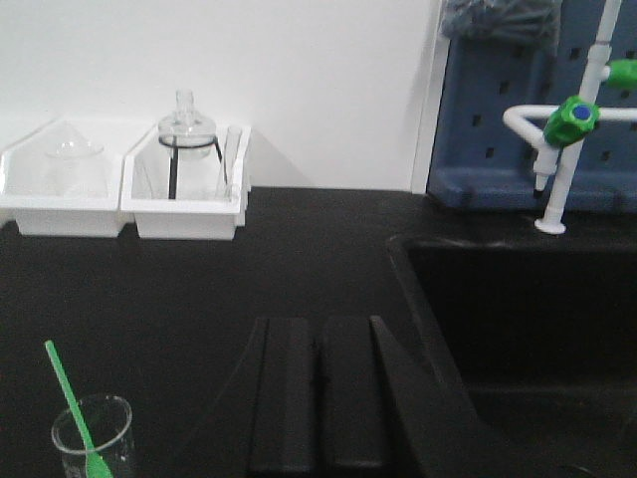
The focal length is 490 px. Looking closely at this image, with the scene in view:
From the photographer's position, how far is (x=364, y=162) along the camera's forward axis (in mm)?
873

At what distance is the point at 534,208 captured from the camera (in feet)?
2.646

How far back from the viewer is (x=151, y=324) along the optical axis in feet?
1.709

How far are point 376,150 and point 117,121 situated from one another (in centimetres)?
43.8

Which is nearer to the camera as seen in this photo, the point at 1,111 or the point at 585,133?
the point at 585,133

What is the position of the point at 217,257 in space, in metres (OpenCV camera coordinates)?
(-0.133, 0.044, 0.646)

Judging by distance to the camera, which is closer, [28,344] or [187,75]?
[28,344]

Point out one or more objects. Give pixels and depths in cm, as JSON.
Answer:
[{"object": "sunken black sink", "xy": [528, 329], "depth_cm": 77.6}, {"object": "green spoon", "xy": [70, 398], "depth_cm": 34.5}]

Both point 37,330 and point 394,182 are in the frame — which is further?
point 394,182

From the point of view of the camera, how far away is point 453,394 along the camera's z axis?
44.8 centimetres

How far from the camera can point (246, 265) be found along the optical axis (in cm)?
63.2

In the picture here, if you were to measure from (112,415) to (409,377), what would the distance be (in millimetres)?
328

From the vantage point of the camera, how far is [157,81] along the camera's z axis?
793 mm

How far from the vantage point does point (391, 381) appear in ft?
0.293

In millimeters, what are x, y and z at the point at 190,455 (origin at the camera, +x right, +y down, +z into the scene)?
(-18, 32, 69)

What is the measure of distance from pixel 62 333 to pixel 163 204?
0.204m

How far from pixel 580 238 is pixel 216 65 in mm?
623

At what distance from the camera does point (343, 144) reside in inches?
33.72
